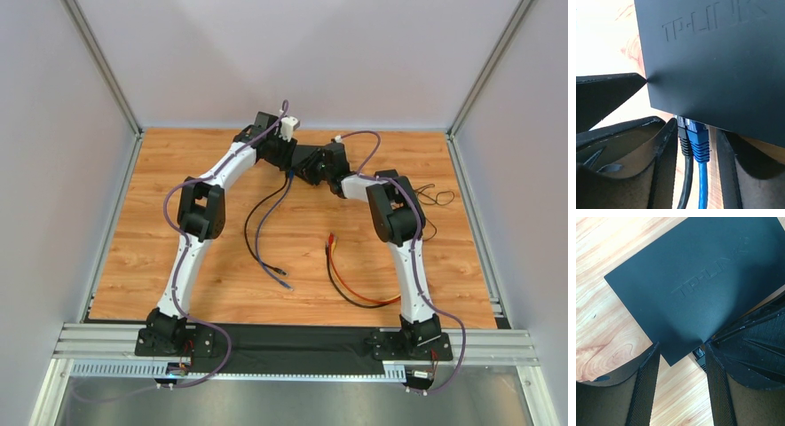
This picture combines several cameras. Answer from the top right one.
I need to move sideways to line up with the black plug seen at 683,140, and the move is 10mm left.
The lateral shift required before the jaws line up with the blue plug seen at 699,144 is 1mm right.
